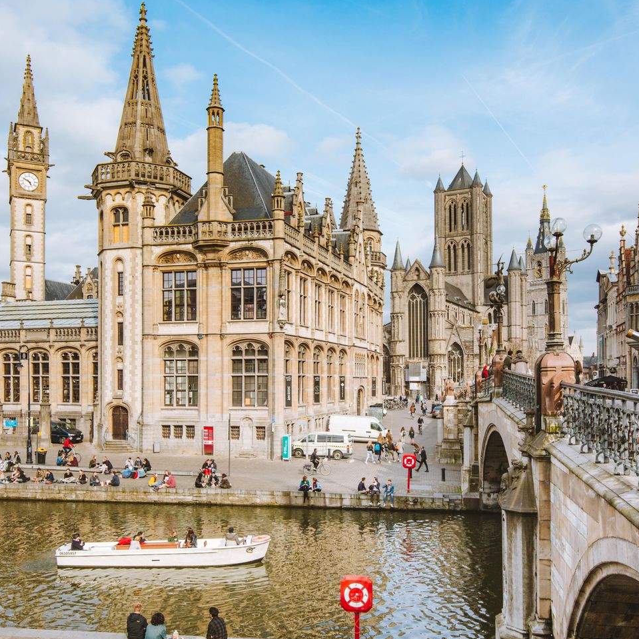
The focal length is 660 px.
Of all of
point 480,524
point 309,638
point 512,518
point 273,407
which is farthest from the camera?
point 273,407

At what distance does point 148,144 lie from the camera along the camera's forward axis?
43.7m

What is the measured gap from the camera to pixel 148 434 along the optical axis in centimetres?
4002

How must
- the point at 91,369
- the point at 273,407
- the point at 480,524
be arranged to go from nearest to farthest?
the point at 480,524 → the point at 273,407 → the point at 91,369

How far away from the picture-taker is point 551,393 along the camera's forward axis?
11.5 m

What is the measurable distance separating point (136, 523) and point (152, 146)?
26.5 m

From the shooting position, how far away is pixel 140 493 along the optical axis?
29845mm

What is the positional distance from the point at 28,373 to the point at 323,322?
21906 millimetres

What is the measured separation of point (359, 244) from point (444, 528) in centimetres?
3518

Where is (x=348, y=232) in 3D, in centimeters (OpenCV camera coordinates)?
(243, -738, 5602)

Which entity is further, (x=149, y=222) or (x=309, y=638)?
(x=149, y=222)

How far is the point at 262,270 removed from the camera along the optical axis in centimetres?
3896

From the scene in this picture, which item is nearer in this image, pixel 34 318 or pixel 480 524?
pixel 480 524

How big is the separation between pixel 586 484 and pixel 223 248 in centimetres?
3280

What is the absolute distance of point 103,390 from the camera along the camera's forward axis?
4169cm

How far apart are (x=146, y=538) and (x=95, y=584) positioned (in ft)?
14.8

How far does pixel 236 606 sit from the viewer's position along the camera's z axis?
1800 centimetres

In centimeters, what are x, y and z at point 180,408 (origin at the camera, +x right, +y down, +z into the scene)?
(-850, 544, 3977)

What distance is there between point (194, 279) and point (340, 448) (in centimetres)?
1352

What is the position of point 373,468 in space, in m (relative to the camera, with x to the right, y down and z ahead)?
(2.92, 8.10, 35.62)

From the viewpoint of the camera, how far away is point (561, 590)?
10.0 meters

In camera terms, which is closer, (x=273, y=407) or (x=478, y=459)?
(x=478, y=459)

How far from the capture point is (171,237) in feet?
132
